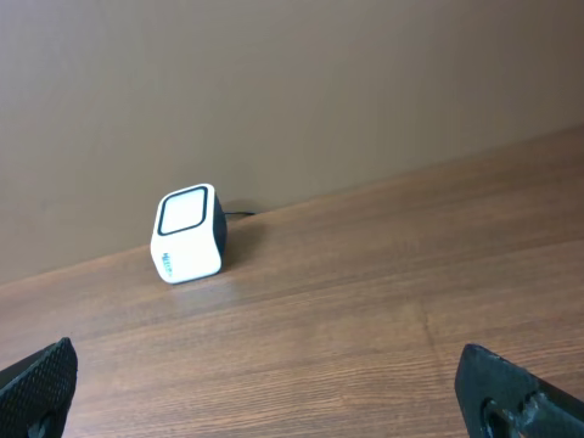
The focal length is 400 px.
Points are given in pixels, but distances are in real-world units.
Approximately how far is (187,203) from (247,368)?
10.53 inches

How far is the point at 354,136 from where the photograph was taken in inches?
23.28

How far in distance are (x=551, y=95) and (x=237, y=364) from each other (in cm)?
55.2

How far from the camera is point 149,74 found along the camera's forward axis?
1.789 feet

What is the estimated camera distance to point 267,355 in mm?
360

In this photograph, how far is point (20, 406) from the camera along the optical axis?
7.1 cm

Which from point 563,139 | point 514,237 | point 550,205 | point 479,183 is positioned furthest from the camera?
point 563,139

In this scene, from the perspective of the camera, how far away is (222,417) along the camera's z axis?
12.29 inches

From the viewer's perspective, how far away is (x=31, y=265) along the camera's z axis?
69.2cm

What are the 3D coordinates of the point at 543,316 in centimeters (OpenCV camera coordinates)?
(19.3, 7.6, 31.6)

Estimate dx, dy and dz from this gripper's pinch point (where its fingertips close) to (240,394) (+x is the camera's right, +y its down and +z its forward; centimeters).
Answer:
(-3.7, 11.3, 23.4)

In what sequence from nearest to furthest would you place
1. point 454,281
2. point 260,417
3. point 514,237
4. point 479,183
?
point 260,417
point 454,281
point 514,237
point 479,183

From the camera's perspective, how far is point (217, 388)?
341 mm

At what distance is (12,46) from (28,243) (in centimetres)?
33.1

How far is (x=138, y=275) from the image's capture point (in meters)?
0.57

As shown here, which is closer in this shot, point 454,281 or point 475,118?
point 454,281

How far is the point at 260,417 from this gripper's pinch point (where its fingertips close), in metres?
0.24

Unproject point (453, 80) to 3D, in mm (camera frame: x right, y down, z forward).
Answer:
(222, -191, 557)

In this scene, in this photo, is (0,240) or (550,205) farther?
(0,240)

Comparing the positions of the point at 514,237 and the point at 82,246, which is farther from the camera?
the point at 82,246

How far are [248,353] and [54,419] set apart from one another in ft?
0.98

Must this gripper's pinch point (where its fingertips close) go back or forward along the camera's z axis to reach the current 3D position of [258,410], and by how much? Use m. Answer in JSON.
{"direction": "forward", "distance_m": 0.214}

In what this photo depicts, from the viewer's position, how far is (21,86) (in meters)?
0.55

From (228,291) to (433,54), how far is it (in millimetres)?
414

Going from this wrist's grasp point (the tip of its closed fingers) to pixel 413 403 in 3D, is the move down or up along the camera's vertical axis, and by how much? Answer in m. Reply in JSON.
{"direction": "down", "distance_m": 0.094}

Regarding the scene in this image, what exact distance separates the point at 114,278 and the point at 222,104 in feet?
1.02

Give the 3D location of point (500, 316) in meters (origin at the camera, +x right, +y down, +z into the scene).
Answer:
(0.167, 0.079, 0.327)
